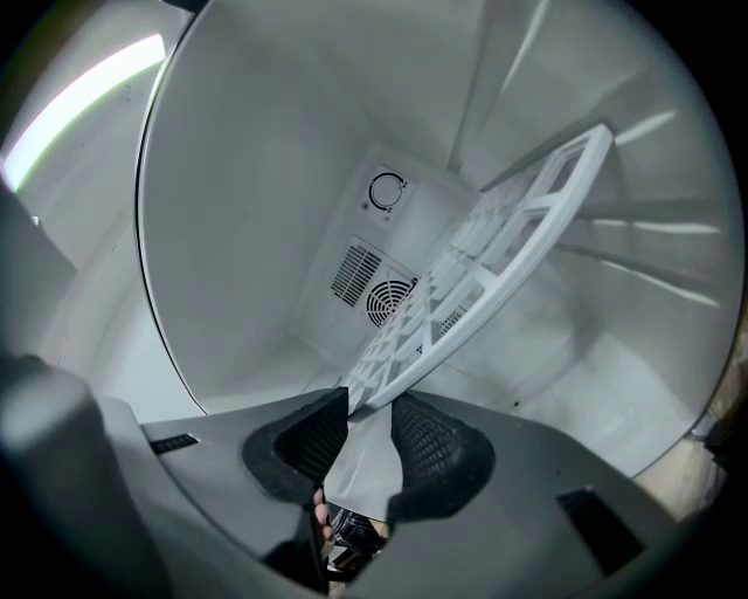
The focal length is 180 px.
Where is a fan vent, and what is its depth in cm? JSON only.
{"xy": [359, 264], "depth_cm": 24.5}
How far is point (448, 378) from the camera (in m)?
0.269
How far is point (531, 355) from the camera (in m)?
0.209
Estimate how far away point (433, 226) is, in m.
0.196
